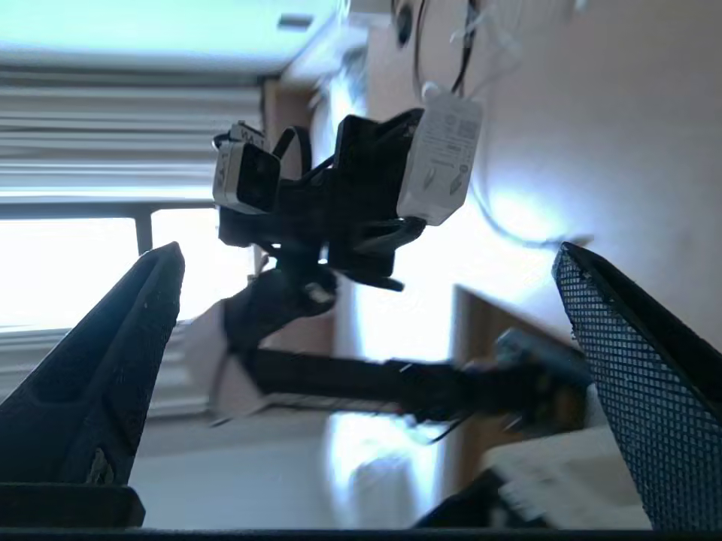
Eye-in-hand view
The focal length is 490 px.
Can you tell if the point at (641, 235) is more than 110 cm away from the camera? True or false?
False
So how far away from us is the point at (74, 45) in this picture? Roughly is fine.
192 cm
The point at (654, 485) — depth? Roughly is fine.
8 cm
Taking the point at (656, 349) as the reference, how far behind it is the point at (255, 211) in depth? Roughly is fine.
29 cm
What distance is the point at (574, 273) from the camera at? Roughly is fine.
11 cm
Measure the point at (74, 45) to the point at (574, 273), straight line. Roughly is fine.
238 cm
